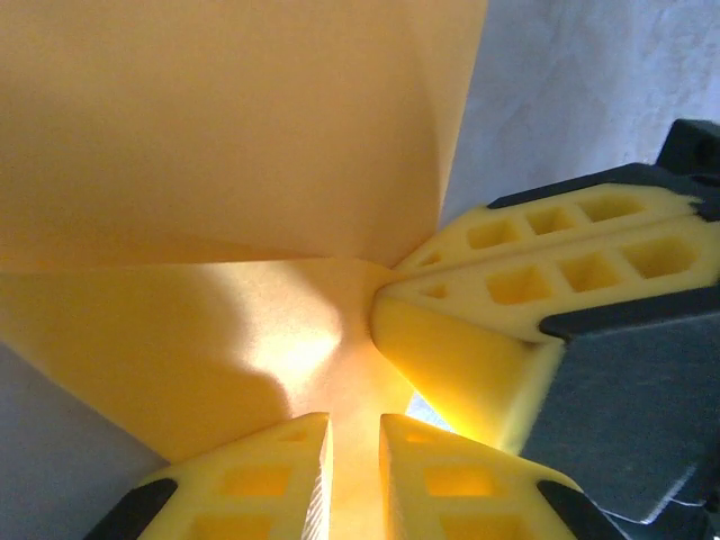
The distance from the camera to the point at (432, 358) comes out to 8.7 centimeters.
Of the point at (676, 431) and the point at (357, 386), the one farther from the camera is the point at (357, 386).
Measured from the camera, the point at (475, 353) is 7.8 centimeters away.
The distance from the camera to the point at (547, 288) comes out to 8.0 centimeters.
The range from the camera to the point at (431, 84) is 9.6 centimeters.
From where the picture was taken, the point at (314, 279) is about 8.5 centimeters away.
